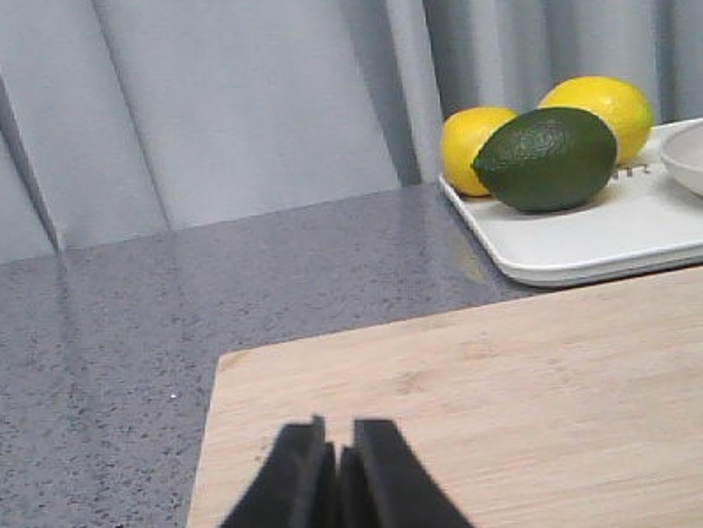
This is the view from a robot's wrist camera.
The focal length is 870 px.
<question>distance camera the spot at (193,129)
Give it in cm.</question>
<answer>That's 65.3 cm.</answer>
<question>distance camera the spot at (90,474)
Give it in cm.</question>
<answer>That's 33.3 cm.</answer>
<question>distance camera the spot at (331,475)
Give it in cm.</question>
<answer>That's 10.2 cm.</answer>
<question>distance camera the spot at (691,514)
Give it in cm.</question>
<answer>That's 22.9 cm.</answer>
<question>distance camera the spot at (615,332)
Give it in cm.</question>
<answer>That's 33.9 cm.</answer>
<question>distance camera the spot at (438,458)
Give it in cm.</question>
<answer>That's 27.3 cm.</answer>
